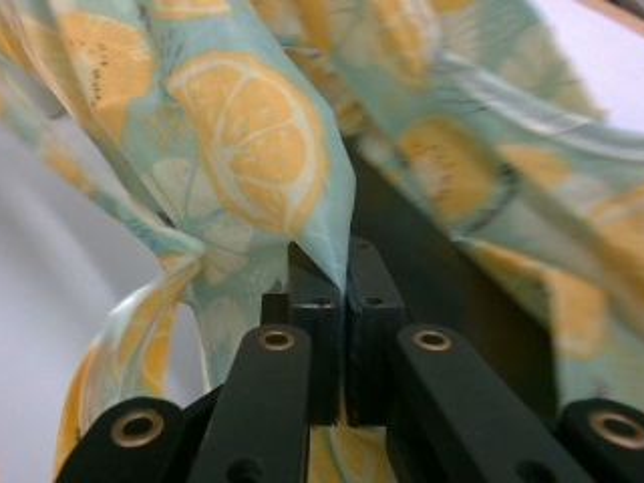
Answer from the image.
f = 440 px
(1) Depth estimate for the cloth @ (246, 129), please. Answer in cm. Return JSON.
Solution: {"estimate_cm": 10.1}
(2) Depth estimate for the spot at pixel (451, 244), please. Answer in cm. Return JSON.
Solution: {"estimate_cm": 19.8}
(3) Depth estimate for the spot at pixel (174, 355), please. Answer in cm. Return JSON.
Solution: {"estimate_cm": 17.6}
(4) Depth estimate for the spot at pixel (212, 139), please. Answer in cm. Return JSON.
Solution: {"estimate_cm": 10.9}
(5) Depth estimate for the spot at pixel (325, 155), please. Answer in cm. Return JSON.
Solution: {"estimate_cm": 9.7}
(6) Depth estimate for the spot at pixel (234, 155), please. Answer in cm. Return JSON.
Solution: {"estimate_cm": 10.5}
